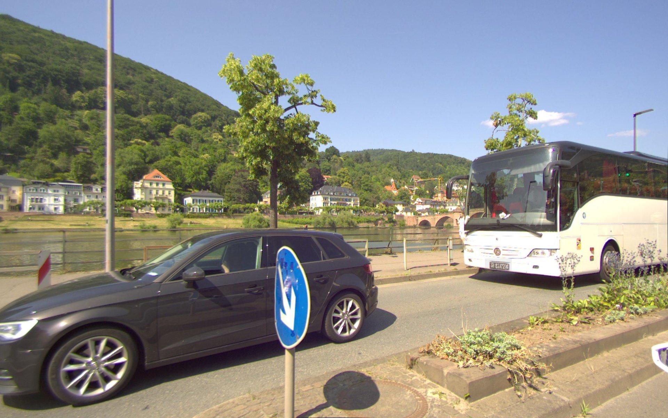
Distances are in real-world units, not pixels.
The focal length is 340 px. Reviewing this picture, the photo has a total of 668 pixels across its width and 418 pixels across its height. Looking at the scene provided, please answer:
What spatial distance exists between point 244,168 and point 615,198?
10.1m

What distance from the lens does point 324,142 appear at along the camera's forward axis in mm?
10837

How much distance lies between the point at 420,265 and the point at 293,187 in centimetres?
481

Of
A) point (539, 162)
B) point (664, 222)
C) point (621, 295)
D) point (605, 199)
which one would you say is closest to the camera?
point (621, 295)

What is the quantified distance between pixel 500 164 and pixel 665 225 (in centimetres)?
637

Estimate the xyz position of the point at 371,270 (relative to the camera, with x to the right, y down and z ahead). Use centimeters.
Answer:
(49, 79, 484)

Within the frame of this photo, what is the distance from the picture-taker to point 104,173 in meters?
6.08

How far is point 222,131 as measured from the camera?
10.8 m

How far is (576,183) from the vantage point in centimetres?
810

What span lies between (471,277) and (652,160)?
6970mm

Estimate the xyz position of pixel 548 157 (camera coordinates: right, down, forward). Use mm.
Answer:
(5253, -1287, 8481)

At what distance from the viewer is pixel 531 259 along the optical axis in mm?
7754

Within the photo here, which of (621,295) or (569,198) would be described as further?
(569,198)

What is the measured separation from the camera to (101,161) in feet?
20.0

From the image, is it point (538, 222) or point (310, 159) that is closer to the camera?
point (538, 222)

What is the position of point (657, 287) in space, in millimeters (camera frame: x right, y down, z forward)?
(4736, 1079, 5058)

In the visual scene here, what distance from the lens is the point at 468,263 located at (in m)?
9.29

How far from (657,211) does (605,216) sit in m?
3.37

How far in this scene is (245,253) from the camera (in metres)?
4.17

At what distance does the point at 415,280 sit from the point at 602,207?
5029mm

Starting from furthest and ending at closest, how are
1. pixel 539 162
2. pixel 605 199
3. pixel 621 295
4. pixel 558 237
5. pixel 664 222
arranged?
pixel 664 222
pixel 605 199
pixel 539 162
pixel 558 237
pixel 621 295

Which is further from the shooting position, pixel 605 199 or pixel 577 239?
pixel 605 199

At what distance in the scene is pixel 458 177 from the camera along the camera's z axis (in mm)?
9711
